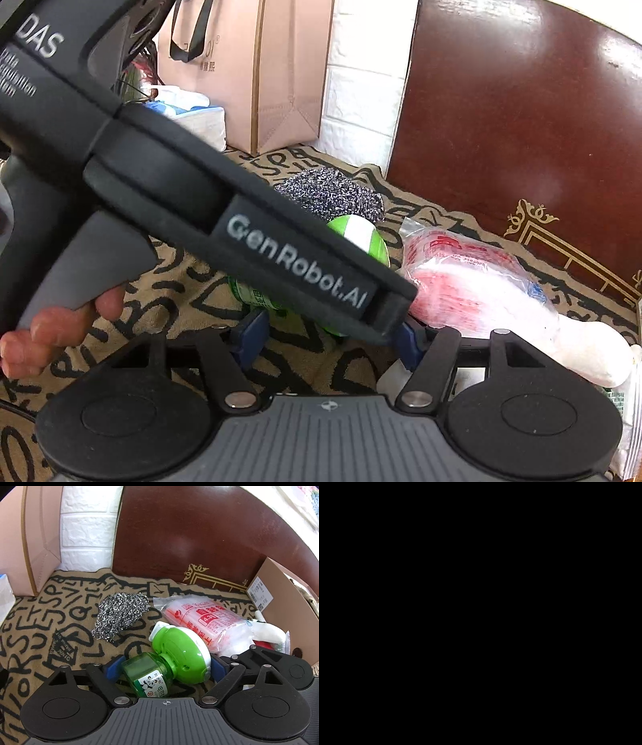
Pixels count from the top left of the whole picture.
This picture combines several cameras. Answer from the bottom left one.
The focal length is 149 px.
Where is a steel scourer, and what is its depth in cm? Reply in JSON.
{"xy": [121, 613], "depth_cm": 15.4}
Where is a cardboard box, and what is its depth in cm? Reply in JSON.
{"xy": [283, 613], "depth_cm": 23.9}
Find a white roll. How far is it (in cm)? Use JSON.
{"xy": [269, 633], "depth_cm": 16.8}
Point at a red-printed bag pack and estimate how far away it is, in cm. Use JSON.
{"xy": [207, 623], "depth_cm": 16.8}
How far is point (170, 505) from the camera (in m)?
0.20
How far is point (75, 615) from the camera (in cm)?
17.7
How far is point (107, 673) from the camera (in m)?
0.10
